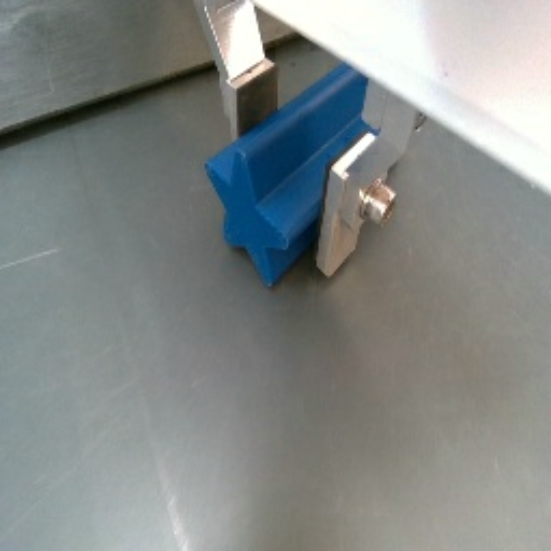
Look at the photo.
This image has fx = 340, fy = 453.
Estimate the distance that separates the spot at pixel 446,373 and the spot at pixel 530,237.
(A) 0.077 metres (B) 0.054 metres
(A)
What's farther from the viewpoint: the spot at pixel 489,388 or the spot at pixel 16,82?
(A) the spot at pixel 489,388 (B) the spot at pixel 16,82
(B)
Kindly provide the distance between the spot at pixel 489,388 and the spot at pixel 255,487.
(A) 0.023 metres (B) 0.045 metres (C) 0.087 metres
(C)
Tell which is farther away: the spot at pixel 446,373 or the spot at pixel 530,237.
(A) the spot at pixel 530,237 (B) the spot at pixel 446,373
(A)
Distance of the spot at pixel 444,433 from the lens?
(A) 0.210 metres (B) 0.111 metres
(B)
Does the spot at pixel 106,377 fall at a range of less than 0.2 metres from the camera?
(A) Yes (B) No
(A)
